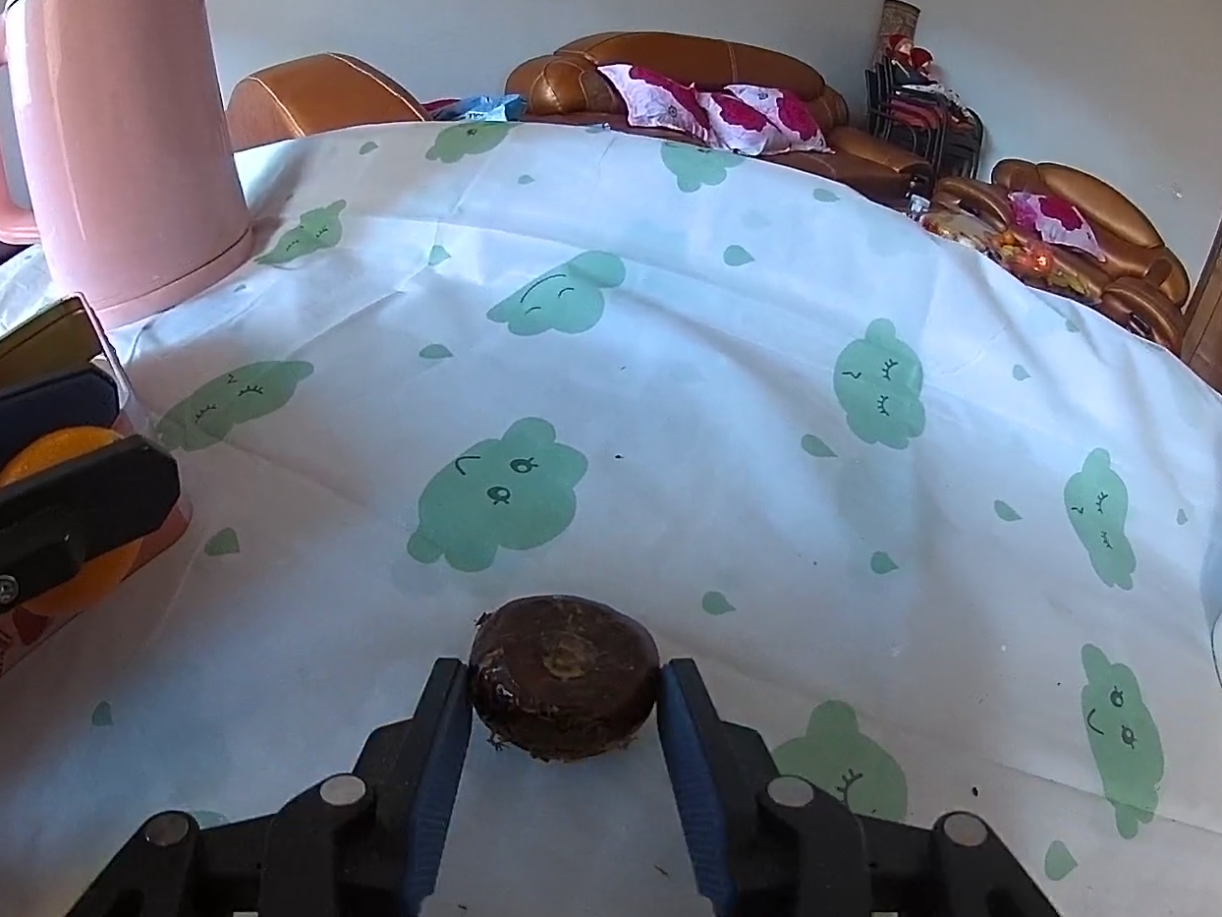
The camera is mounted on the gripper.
Q: How far is the tall pink kettle near (140, 244) from the dark brown wrinkled fruit near (566, 674), in cm? Use a full sentence.
A: The distance separating the tall pink kettle near (140, 244) and the dark brown wrinkled fruit near (566, 674) is roughly 31.9 centimeters.
Q: open gripper how much for the dark brown wrinkled fruit, in cm? Use a full sentence.
A: Side to side, the width of the dark brown wrinkled fruit is about 3.6 centimeters.
Q: How far off is the tall pink kettle from whoever took this picture, in cm? Use a full sentence.
A: The tall pink kettle has a depth from the camera of 24.3 centimeters.
Q: What's the depth of the dark brown wrinkled fruit in this frame, in cm? Use a full sentence.
A: The dark brown wrinkled fruit sits 11.1 centimeters from the camera.
